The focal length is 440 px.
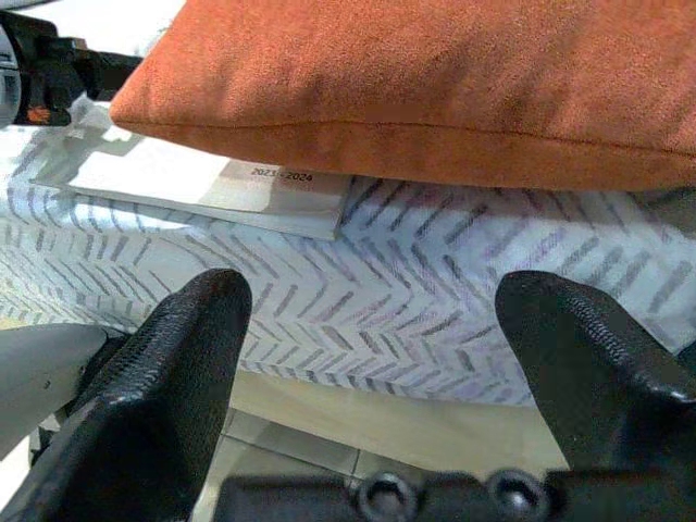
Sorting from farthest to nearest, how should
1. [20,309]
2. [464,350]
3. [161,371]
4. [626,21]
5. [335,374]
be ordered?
[20,309] → [335,374] → [464,350] → [626,21] → [161,371]

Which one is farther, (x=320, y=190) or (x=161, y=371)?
(x=320, y=190)

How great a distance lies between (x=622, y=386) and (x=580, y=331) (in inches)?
0.44

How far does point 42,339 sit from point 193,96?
0.898 feet

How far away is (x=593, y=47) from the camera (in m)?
0.131

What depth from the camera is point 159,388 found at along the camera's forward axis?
59mm

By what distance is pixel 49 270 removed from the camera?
1.130 feet

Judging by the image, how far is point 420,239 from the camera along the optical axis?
0.225m

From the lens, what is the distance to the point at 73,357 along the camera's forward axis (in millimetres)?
346

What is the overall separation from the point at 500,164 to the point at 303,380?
0.250 meters

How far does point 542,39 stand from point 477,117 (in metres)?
0.028

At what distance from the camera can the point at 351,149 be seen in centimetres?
17.3

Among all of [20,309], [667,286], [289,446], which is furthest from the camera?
[289,446]

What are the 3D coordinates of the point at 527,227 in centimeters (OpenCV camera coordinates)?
(8.7, -1.3, 21.0)

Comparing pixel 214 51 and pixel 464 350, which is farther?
pixel 464 350

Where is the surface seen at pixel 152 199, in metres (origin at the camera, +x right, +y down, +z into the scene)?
(-0.116, -0.033, 0.264)

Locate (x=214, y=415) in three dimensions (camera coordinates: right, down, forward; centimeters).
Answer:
(-2.3, 2.8, 7.7)

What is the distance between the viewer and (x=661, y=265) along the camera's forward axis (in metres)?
0.195

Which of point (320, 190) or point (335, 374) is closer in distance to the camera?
point (320, 190)

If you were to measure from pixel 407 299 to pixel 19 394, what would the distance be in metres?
0.267

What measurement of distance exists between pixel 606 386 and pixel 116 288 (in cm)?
33.7

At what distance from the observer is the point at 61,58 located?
0.809 ft

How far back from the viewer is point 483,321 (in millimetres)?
232
